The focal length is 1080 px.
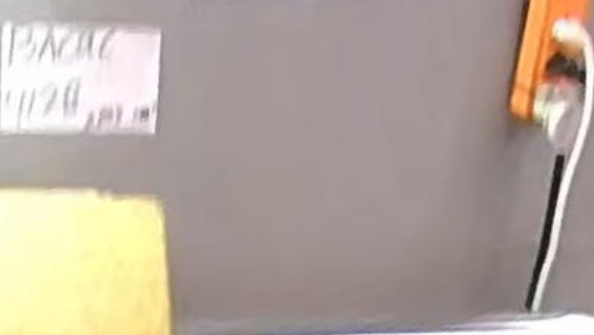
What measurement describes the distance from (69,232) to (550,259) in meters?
0.62

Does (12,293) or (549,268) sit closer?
(12,293)

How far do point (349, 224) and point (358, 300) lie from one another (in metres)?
0.09

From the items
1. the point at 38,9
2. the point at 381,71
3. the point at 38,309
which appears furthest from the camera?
the point at 381,71

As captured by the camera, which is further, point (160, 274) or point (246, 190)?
point (246, 190)

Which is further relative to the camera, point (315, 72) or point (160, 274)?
point (315, 72)

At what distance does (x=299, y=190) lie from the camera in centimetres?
117.4

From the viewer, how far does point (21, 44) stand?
100.6 centimetres

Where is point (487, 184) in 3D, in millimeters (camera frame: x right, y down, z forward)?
(203, 18, 1165)

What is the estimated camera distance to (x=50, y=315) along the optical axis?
0.56 m

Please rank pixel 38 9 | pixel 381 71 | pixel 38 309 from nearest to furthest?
1. pixel 38 309
2. pixel 38 9
3. pixel 381 71

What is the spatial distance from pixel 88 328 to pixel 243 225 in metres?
0.64

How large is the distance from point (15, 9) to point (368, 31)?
1.211 feet

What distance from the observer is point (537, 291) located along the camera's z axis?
1154 mm

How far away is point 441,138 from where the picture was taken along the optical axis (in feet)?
3.80

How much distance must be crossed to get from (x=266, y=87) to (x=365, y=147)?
12.5 cm

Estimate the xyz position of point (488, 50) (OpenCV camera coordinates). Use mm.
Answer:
(203, -124, 1150)

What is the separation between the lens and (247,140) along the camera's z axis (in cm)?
116.6

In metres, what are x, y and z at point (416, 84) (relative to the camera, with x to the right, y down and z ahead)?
(0.127, -0.088, 1.146)

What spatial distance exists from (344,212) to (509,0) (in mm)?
286

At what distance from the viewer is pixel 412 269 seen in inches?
46.67

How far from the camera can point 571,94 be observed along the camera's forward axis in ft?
3.65

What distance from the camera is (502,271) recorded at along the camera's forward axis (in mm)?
1165
